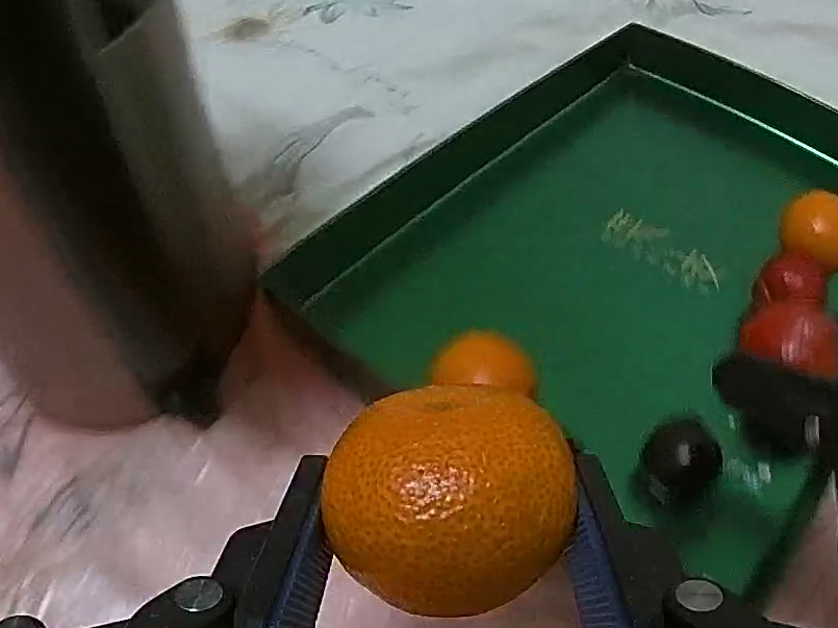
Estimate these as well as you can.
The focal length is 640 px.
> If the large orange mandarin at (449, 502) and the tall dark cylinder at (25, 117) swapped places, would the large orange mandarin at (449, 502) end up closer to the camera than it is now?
no
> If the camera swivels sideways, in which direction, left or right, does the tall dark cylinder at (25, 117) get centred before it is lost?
left
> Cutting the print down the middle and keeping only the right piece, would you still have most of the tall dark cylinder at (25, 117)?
no
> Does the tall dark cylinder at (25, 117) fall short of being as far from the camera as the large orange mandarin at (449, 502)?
no
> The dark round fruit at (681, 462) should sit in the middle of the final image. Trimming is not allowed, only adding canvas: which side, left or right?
right
